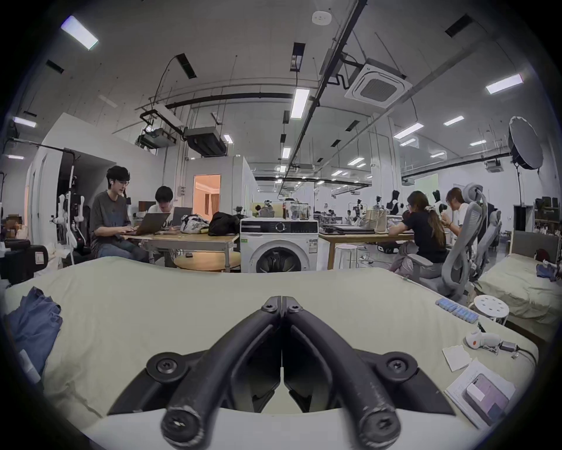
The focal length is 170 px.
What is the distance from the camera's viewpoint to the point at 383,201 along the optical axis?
5402 millimetres

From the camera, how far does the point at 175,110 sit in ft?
14.338

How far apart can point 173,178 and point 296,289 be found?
6084 mm

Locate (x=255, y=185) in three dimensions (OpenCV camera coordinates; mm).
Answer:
(-1200, -1891, 7627)

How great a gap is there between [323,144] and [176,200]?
762.0 cm

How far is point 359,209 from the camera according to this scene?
594.0 cm

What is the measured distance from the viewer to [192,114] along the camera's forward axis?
488.6 cm

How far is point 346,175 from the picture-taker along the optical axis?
26.657 feet

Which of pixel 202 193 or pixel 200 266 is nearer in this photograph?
pixel 200 266

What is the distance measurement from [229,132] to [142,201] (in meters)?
5.213

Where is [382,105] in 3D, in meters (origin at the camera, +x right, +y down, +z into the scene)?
(2.163, -2.545, 2.503)

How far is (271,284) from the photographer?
756 millimetres

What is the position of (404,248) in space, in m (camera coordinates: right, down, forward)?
(1.191, 0.225, 1.312)

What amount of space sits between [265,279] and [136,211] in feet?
17.187

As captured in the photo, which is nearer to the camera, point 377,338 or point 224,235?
point 377,338

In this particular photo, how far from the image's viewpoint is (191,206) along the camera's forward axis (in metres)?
5.702

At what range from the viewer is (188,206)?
5.671 meters

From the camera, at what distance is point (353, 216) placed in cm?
647.2

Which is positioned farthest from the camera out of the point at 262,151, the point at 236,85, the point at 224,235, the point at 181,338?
the point at 262,151

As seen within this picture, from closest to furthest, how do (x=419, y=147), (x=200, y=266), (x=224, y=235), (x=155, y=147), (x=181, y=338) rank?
1. (x=181, y=338)
2. (x=224, y=235)
3. (x=200, y=266)
4. (x=155, y=147)
5. (x=419, y=147)

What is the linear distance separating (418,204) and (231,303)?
1.525 metres

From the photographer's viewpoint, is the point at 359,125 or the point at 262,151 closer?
the point at 359,125

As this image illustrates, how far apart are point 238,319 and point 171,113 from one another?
4699mm
